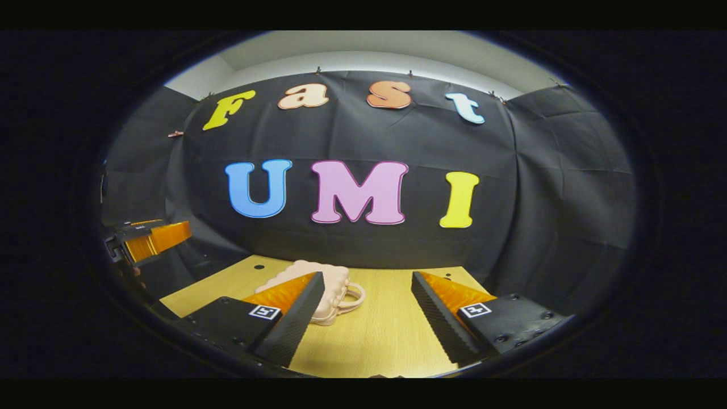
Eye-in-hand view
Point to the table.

<375, 332>

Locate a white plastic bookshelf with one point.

No white plastic bookshelf in this image

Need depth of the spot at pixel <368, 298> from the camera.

520 millimetres

